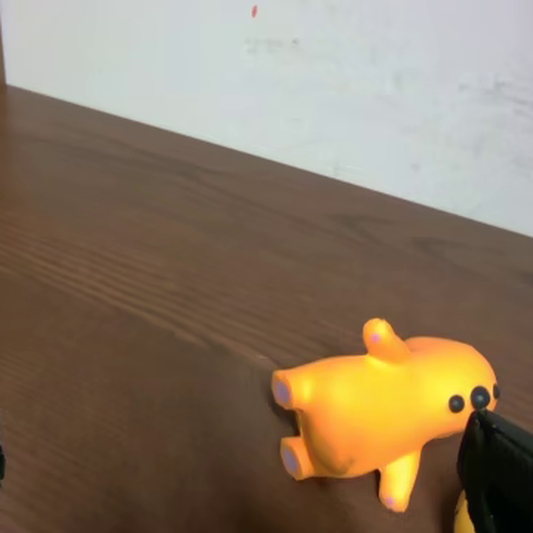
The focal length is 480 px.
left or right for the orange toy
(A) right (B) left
A
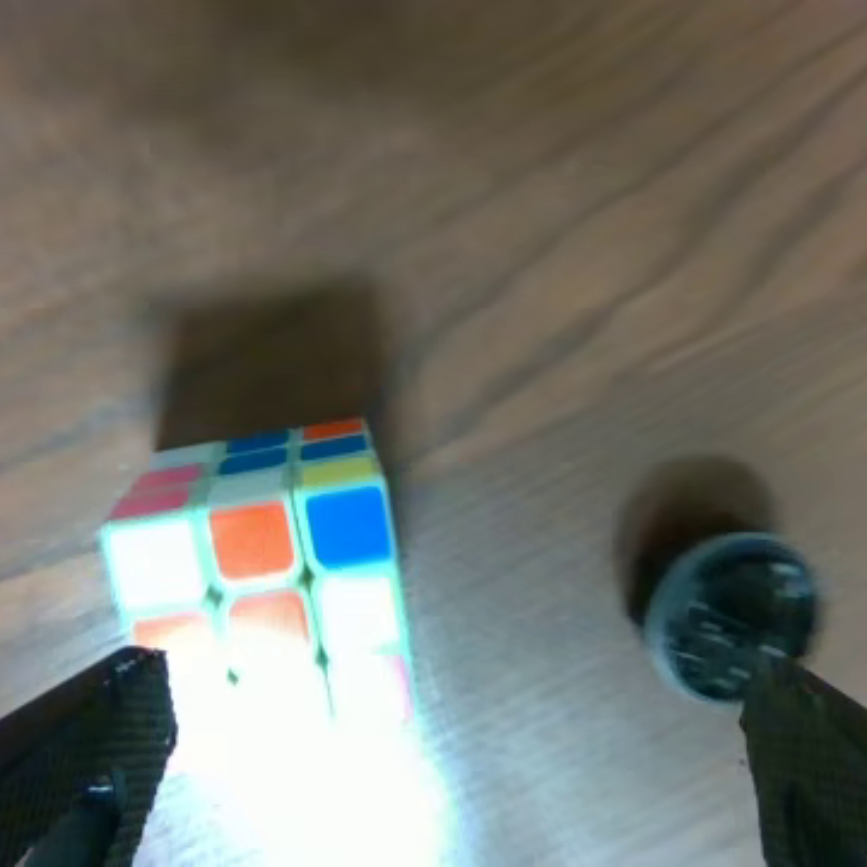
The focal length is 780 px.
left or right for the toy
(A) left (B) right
A
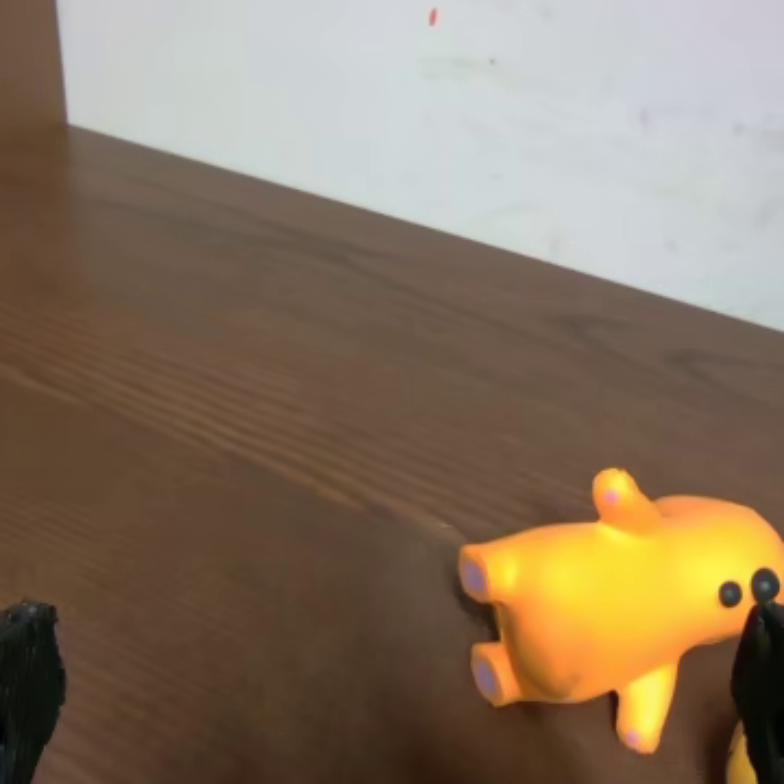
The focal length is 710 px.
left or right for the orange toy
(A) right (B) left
A
